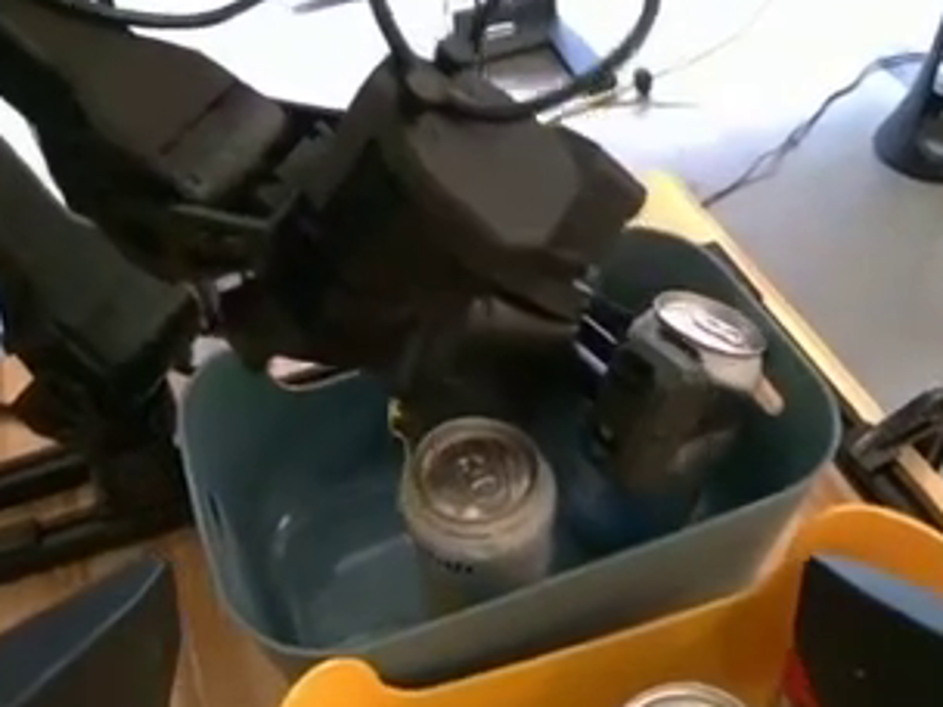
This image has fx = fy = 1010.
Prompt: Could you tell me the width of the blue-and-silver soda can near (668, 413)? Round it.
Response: 5 centimeters

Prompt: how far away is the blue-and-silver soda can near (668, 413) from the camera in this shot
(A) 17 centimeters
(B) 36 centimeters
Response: B

